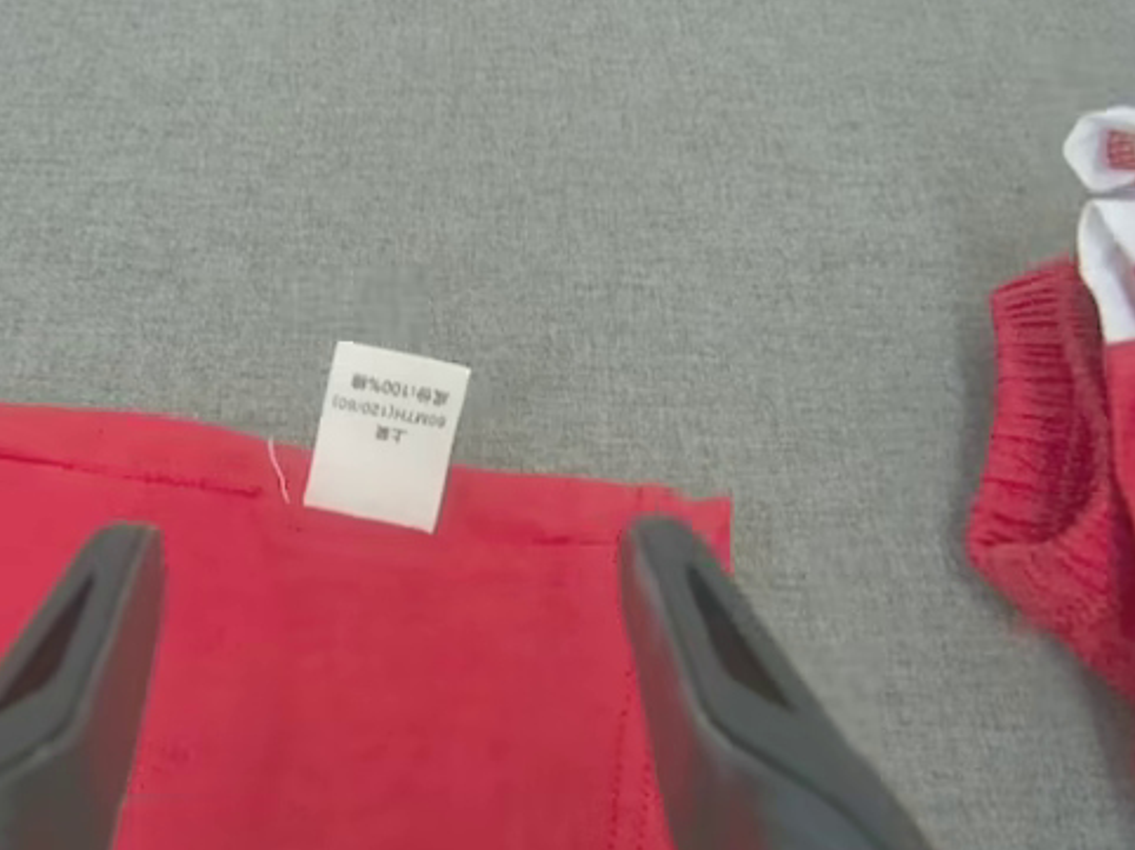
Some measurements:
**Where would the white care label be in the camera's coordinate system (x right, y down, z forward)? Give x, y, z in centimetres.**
(-0.7, -2.5, 21.5)

